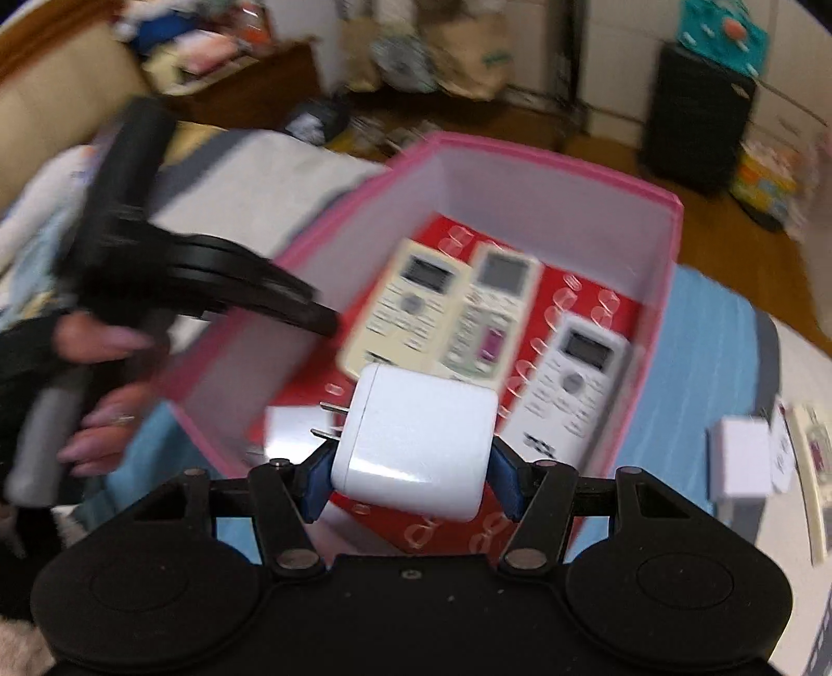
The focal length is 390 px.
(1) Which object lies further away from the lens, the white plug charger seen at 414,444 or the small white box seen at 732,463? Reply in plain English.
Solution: Between the white plug charger seen at 414,444 and the small white box seen at 732,463, the greater distance from the camera belongs to the small white box.
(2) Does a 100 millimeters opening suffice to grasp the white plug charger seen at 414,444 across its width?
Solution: Yes
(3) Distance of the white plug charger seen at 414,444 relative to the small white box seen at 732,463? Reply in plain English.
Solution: The distance of the small white box seen at 732,463 from the white plug charger seen at 414,444 is about 232 millimeters.
